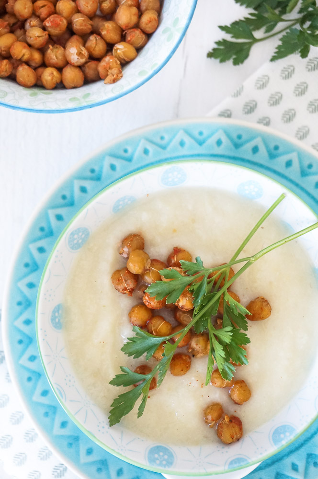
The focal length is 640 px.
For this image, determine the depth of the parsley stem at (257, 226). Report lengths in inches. 11.4 inches
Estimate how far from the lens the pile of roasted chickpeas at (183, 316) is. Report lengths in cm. 29.9 centimeters
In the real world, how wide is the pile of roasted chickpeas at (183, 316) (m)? 0.068 meters
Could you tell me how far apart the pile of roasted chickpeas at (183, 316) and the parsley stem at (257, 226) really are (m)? 0.055 meters
